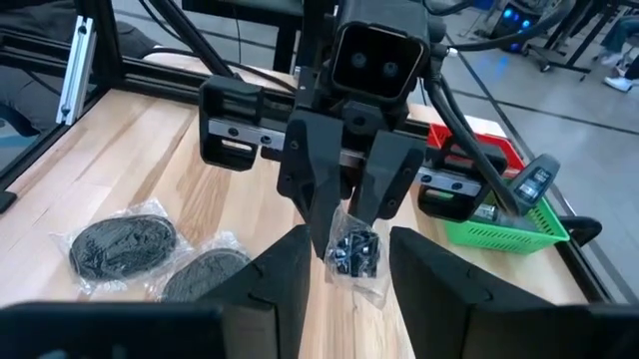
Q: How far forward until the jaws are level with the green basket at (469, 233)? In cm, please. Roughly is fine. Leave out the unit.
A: 28
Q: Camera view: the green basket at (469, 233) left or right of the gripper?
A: right
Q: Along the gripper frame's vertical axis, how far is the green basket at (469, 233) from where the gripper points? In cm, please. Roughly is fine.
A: down: 16
